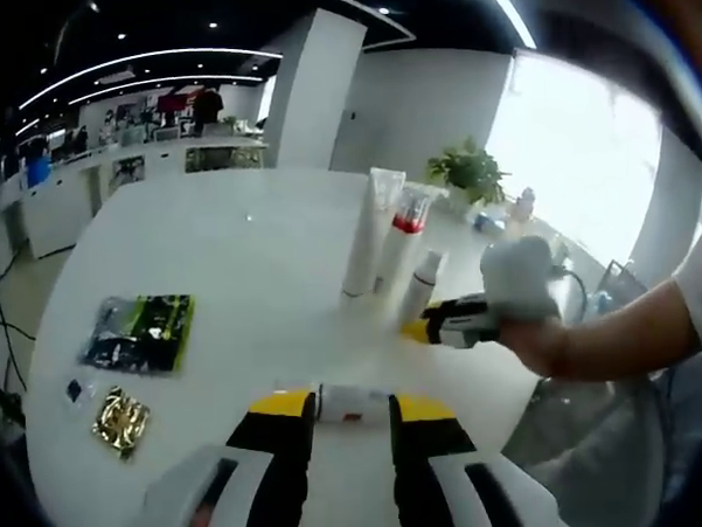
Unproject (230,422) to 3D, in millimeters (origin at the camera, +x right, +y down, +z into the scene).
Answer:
(-106, 135, 163)

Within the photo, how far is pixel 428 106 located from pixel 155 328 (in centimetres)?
289.0

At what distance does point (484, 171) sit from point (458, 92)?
179.9 centimetres

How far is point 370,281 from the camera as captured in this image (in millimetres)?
306

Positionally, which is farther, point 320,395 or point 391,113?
point 391,113

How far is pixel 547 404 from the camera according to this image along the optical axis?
0.23 metres

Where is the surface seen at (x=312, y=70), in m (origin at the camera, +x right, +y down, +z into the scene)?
(-0.405, -2.027, 1.978)

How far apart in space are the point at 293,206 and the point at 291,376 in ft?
1.63

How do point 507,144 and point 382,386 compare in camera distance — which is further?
point 507,144

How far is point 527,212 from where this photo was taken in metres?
0.75

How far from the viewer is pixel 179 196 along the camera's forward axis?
564mm

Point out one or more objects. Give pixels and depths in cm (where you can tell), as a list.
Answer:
- round white table (249, 257): 38.4 cm
- small white bottle (351, 403): 18.3 cm
- red-collared bottle (400, 245): 30.4 cm
- green packet (139, 327)
- potted plant (470, 171): 90.7 cm
- tube (365, 234): 26.3 cm

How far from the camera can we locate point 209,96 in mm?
2699

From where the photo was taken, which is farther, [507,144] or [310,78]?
[310,78]

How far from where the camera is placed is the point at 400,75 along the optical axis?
234.2 centimetres

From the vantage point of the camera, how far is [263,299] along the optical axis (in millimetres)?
308

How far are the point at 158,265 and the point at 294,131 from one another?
8.086 feet

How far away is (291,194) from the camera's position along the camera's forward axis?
0.72m
